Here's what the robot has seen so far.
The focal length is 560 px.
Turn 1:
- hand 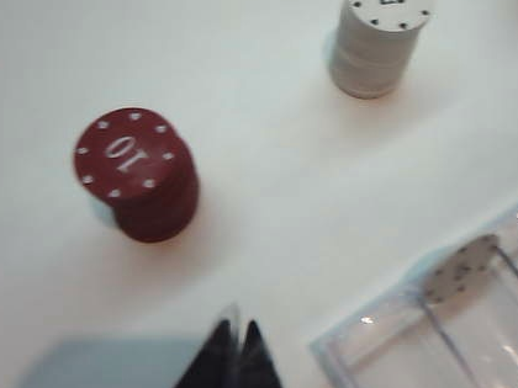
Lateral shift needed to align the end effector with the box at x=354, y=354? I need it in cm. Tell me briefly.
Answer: Looks like 3 centimeters to the right.
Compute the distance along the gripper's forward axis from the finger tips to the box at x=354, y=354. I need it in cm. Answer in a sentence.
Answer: I'd say 9 centimeters.
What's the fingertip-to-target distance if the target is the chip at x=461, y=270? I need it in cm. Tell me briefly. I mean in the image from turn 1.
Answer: Roughly 15 centimeters.
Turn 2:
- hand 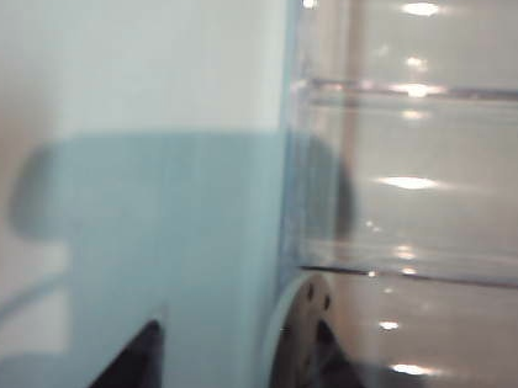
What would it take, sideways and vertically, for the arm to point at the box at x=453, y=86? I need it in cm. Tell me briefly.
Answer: 5 centimeters to the right and 2 centimeters up, roughly.
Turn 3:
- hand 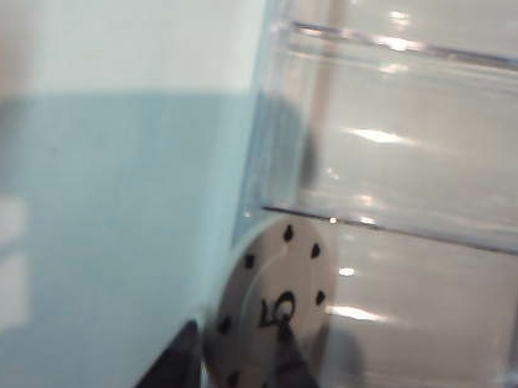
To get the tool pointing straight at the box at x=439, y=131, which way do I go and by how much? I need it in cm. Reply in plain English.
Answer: 5 centimeters to the right and 1 centimeter up to line up with the box at x=439, y=131.
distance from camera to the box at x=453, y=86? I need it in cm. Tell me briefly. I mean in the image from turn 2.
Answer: 14 centimeters, roughly.
